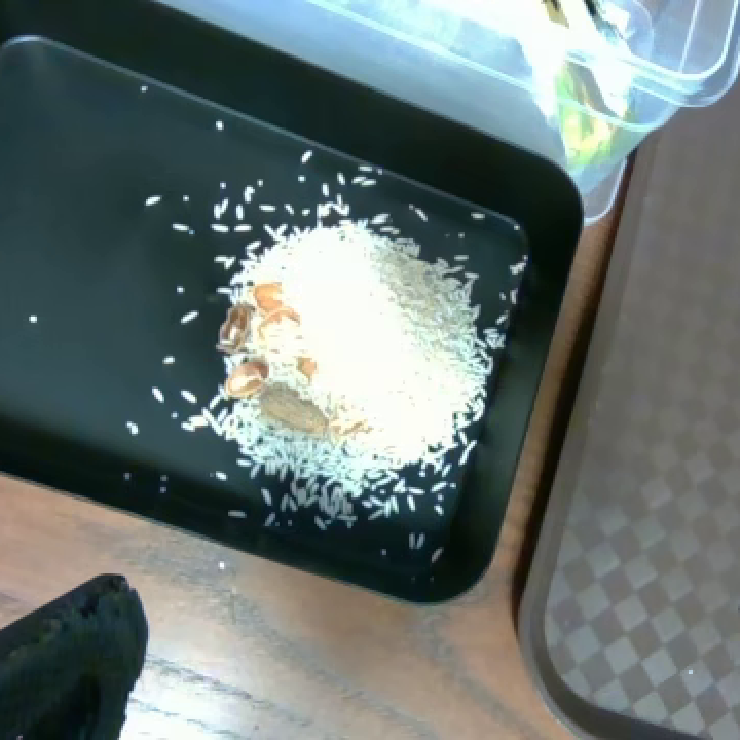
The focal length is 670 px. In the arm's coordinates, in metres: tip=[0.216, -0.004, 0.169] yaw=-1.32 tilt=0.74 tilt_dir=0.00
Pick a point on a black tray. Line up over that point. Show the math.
Black tray: pixel (19, 114)
Spot straight below the gripper: (343, 571)
Offset right in the picture ~ -0.143 m
Offset up in the picture ~ 0.184 m
Picture right, in the arm's axes = (cos(yaw), sin(yaw)) = (cos(-1.32), sin(-1.32)) = (0.248, -0.969)
Picture up, in the arm's axes = (-sin(yaw), cos(yaw)) = (0.969, 0.248)
Move = offset right * picture right + offset up * picture up = -0.143 * (0.248, -0.969) + 0.184 * (0.969, 0.248) = (0.143, 0.184) m
New position = tip + move = (0.216, -0.004) + (0.143, 0.184) = (0.359, 0.180) m
Distance to move = sqrt(0.143**2 + 0.184**2) = 0.233 m
Lined up already (within 0.02 m)? 0.233 >= 0.02, so no
